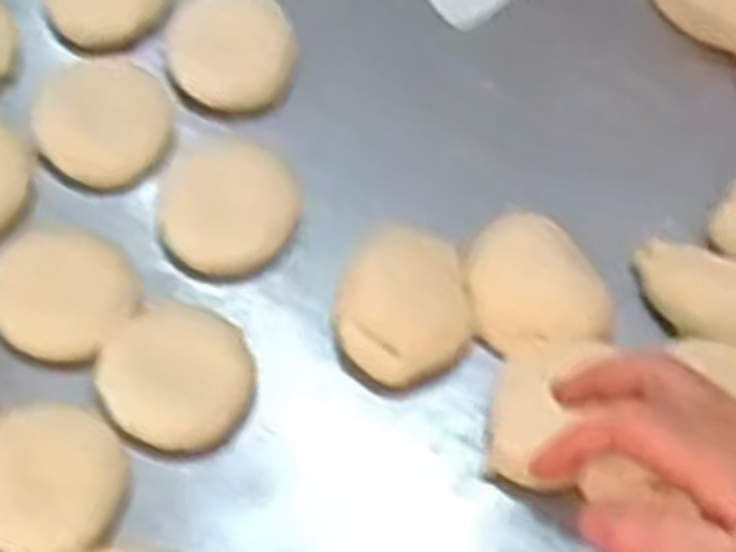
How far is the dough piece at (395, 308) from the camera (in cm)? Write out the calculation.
Edges: (402, 224), (402, 391)
Real span ≈ 8.0 cm
Span in the image = 391 - 224 = 167 px
Focal length ≈ 1360 px
Depth = focal length × real span / span in the image = 1360 × 8.0 / 167 = 65.1 cm
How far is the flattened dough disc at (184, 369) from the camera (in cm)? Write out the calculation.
Edges: (94, 378), (257, 378)
Real span ≈ 7.6 cm
Span in the image = 257 - 94 = 163 px
Depth = focal length × real span / span in the image = 1360 × 7.6 / 163 = 63.4 cm
